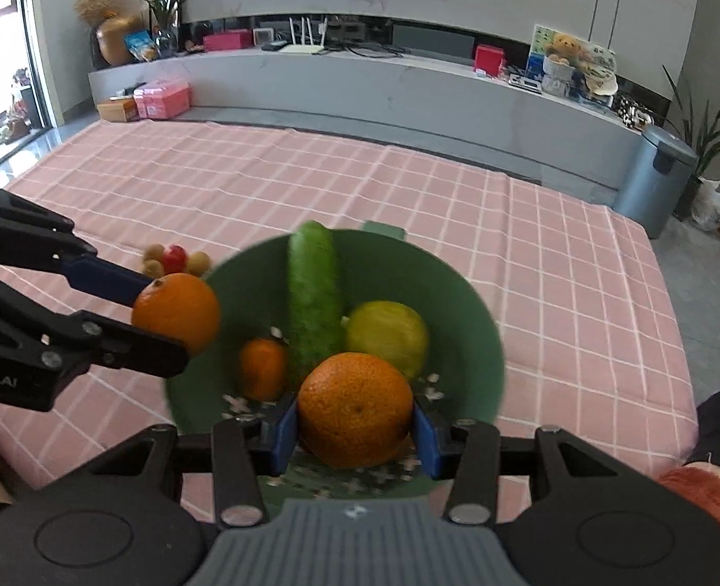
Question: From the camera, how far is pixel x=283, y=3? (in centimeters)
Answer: Looks like 153.1 centimeters.

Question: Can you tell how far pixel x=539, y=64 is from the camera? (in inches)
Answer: Approximately 53.7 inches.

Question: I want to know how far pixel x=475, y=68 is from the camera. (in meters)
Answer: Looks like 1.431 meters.

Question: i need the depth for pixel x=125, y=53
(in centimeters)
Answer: Close to 171.9 centimeters.

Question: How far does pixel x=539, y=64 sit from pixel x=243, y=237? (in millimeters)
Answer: ~1643 millimeters

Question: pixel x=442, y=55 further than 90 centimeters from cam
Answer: yes

